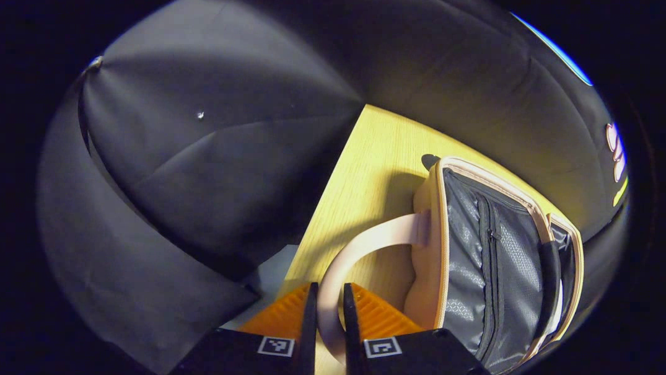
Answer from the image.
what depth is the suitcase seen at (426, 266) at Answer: 123 millimeters
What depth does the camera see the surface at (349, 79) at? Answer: 290 millimeters
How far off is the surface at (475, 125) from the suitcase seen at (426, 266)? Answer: 317 millimeters
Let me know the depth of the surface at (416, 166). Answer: 264 millimeters
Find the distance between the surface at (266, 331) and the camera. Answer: 65 millimeters
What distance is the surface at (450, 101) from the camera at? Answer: 259 millimeters
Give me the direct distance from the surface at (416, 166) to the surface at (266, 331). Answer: 272 millimeters
